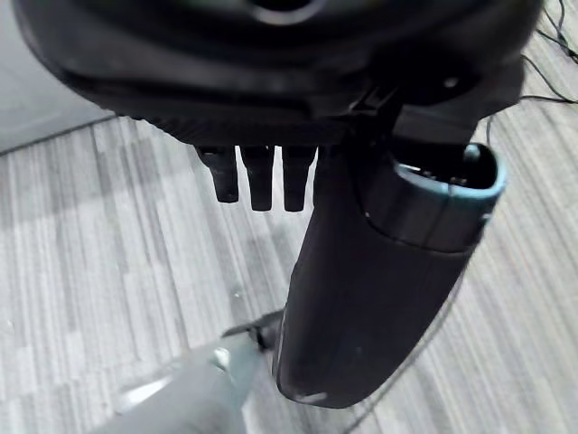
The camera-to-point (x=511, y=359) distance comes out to 60.5 cm.
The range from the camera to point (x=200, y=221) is 70.3 cm.
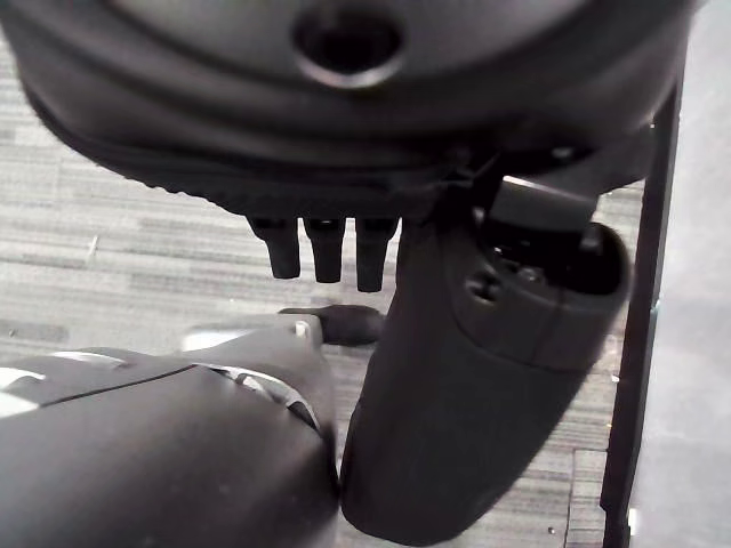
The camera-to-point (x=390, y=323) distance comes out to 7.6 cm.
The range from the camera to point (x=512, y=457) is 6.7 cm.
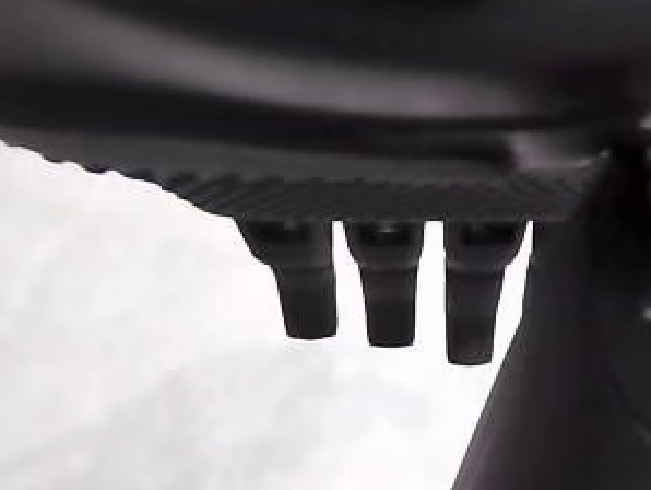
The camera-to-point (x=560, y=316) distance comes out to 6.0 cm.
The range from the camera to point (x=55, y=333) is 47.6 cm.
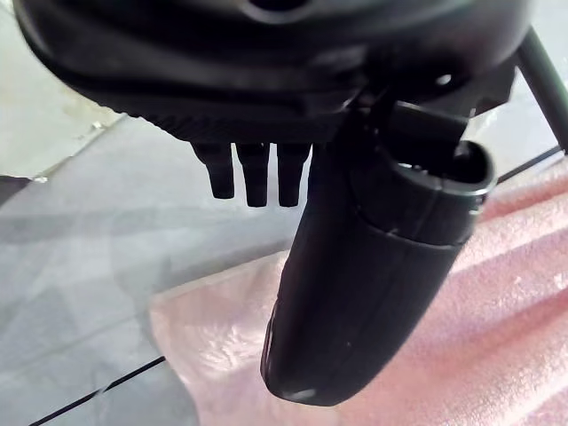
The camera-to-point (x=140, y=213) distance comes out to 29.0 cm.
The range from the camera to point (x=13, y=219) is 31.4 cm.
